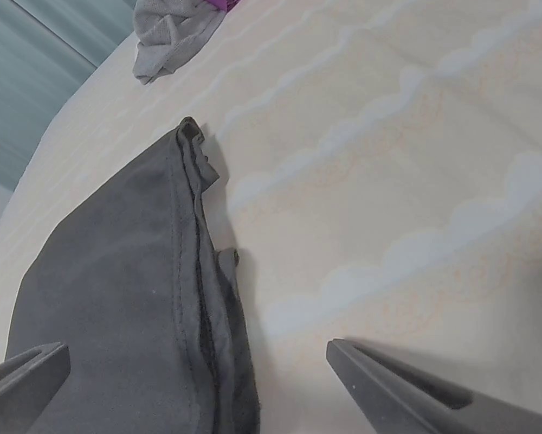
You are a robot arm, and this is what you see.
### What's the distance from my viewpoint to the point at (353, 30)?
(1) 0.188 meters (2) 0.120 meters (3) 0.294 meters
1

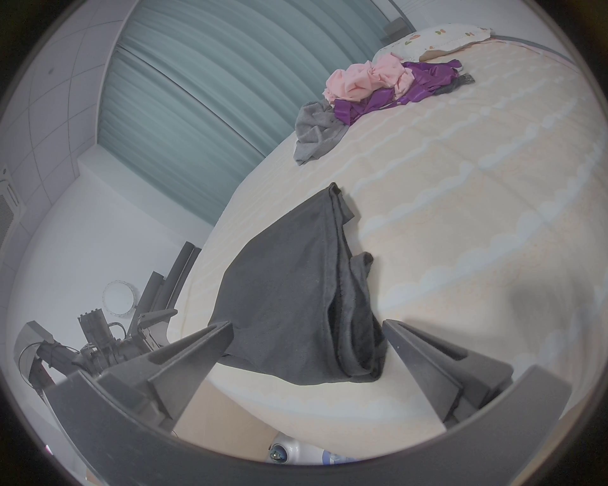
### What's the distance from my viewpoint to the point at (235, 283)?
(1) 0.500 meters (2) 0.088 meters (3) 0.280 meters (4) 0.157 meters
3

